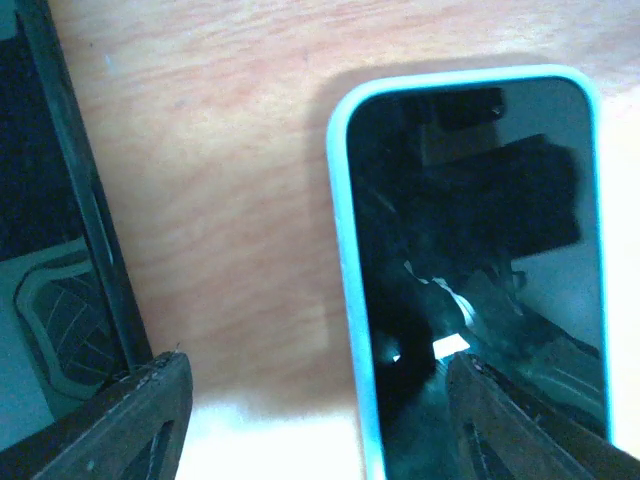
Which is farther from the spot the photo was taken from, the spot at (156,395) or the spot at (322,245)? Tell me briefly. The more distant is the spot at (322,245).
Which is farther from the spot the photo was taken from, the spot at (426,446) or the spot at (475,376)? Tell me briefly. The more distant is the spot at (426,446).
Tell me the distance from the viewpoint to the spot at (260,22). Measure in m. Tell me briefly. Somewhere near 0.100 m.
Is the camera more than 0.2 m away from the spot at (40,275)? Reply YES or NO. NO
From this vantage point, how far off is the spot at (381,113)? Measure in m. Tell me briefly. About 0.097 m.
